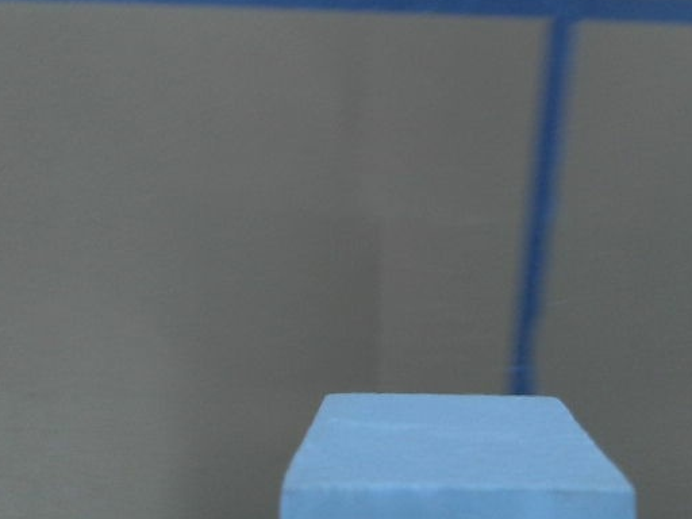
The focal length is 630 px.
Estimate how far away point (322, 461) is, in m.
0.12
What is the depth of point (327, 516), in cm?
10.8
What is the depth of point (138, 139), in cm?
25.4
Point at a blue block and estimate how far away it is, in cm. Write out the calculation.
Position in the image: (404, 483)
Edge pixels: (284, 484), (629, 484)
Apparent size = 629 − 284 = 345 px
True size ≈ 6.1 cm
Depth = focal length × true size ÷ apparent size = 630 × 6.1 ÷ 345 = 11.1 cm
